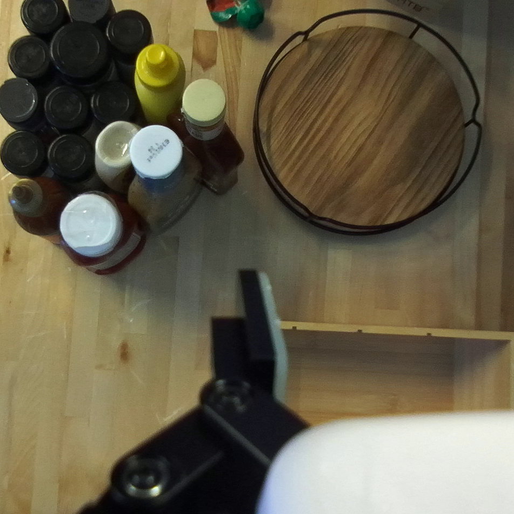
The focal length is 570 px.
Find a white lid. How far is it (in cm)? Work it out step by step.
Location: (89, 219)
Opposite edges: (68, 203), (113, 248)
Size in pixels = √((113 - 68)² + (248 - 203)²) = 64 px
Real size ≈ 5.5 cm
Distance = focal length · real size / size in pixels = 570 · 5.5 / 64 = 49.0 cm
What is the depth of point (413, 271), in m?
0.640
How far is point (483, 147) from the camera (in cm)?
64.8
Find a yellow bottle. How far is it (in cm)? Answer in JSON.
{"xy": [158, 64], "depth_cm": 50.0}
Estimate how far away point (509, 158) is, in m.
0.647
